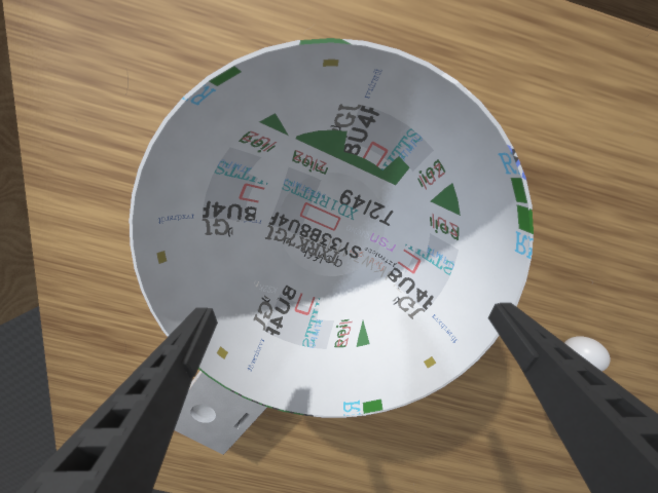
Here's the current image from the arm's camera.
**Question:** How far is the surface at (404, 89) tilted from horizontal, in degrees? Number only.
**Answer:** 76

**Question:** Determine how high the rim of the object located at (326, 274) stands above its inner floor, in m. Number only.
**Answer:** 0.08

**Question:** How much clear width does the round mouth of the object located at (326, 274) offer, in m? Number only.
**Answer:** 0.17

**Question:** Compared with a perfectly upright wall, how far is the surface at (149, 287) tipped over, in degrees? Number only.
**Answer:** 3

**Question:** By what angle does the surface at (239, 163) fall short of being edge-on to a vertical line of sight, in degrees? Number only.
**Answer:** 37

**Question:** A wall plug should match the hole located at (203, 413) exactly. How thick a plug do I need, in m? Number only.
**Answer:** 0.02

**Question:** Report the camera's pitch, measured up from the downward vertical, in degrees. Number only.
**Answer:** 19

